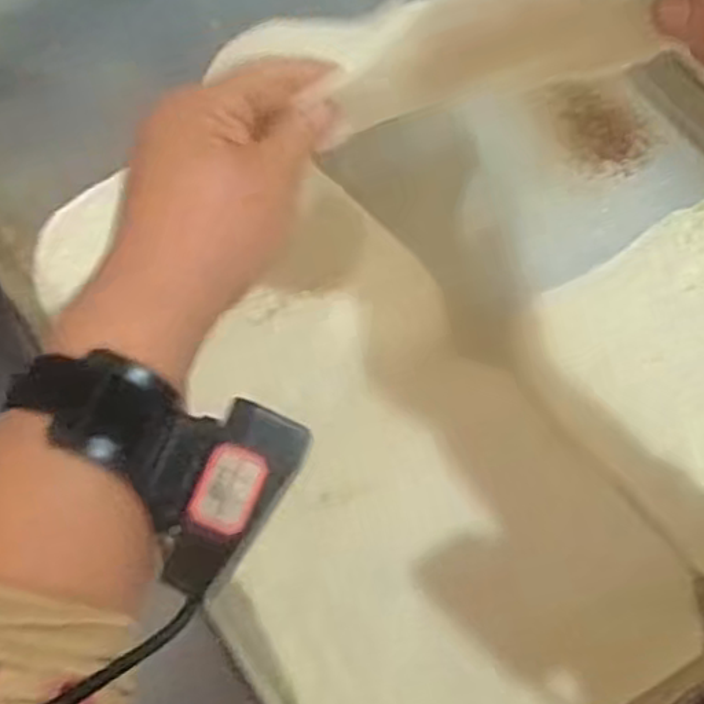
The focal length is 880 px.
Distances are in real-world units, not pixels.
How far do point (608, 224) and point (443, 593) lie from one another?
233 mm

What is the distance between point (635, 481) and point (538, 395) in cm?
6.6

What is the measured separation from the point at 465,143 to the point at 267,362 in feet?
0.603

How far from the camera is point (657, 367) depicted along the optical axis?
1.585 ft

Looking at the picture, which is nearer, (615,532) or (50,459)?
(50,459)

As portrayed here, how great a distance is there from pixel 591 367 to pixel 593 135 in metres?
0.156

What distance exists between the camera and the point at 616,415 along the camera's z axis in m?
0.468

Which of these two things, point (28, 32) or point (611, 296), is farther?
point (28, 32)

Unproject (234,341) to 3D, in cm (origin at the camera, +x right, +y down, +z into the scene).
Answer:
(-6.5, -0.5, 48.3)

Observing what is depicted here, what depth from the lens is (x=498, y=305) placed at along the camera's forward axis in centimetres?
49.0

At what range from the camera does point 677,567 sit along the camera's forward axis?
0.440 metres

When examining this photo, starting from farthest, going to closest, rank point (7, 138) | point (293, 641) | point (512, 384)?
point (7, 138) > point (512, 384) > point (293, 641)

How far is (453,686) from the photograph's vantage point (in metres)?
0.414

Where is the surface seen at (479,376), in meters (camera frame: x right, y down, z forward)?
(0.068, 0.014, 0.475)

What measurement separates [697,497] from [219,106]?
305mm

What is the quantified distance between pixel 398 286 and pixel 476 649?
19.7 centimetres

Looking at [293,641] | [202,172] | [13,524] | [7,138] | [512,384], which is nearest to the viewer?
[13,524]

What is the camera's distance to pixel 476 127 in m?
0.546

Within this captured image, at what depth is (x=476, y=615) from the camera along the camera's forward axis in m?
0.429

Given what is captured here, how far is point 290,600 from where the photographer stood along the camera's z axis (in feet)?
1.411

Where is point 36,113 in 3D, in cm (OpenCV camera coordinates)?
(-20.0, -15.0, 56.0)

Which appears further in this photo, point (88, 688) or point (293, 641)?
point (293, 641)

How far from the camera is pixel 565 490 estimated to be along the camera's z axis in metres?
0.454
